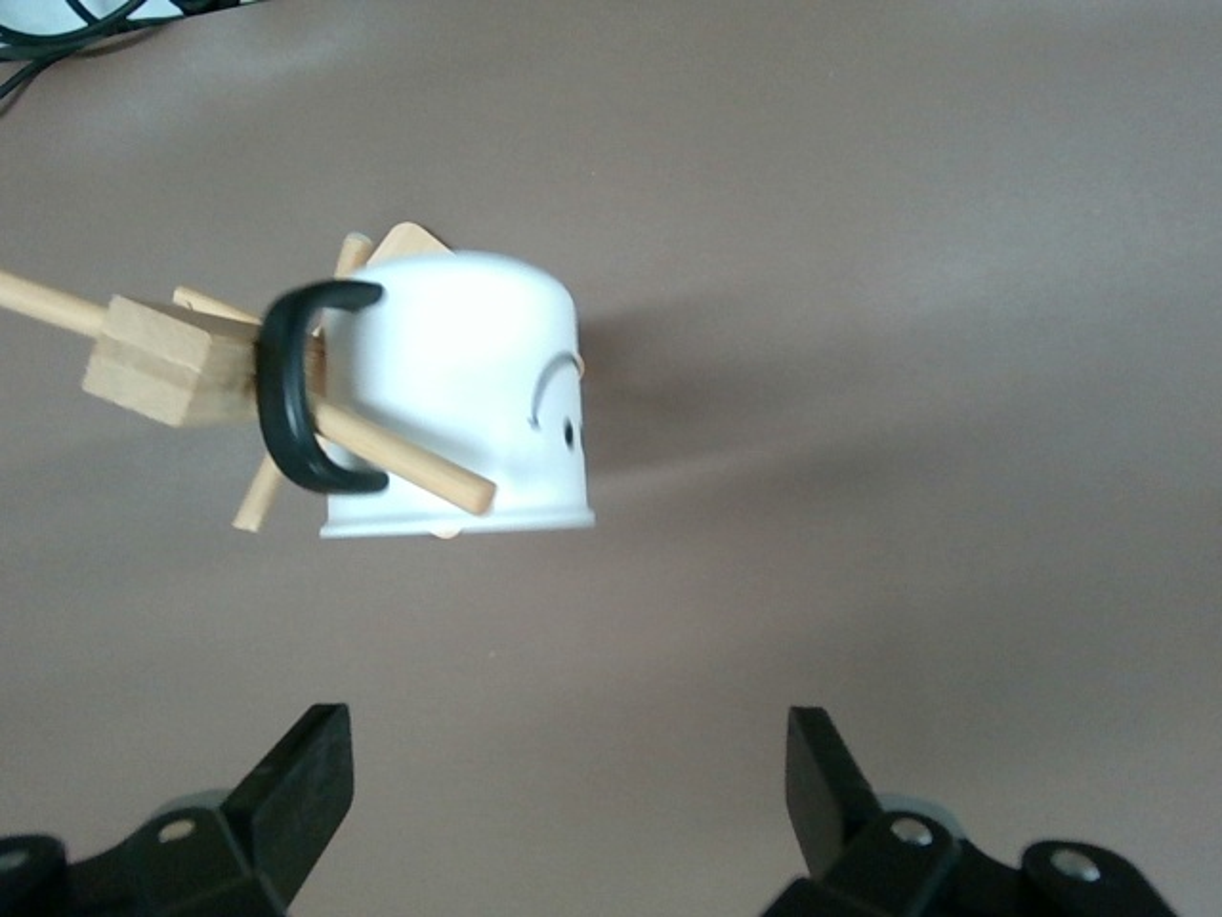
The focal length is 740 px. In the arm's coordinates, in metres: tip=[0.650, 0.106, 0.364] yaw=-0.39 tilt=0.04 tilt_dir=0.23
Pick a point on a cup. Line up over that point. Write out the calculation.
Cup: at (457, 409)
Going straight down, the gripper lands at: (587, 520)
Offset right in the image ≈ -0.036 m
Offset up in the image ≈ 0.077 m
Image right, in the arm's axes = (cos(yaw), sin(yaw)) = (cos(-0.39), sin(-0.39)) = (0.925, -0.380)
Image up, in the arm's axes = (-sin(yaw), cos(yaw)) = (0.380, 0.925)
Move = offset right · image right + offset up · image up = -0.036 · (0.925, -0.380) + 0.077 · (0.380, 0.925) = (-0.004, 0.085) m
Goal = tip + move = (0.650, 0.106) + (-0.004, 0.085) = (0.646, 0.191) m
Distance to move = √((-0.004)² + 0.085²) = 0.085 m
Lined up to begin with (within 0.02 m)? 0.085 ≥ 0.02, so no
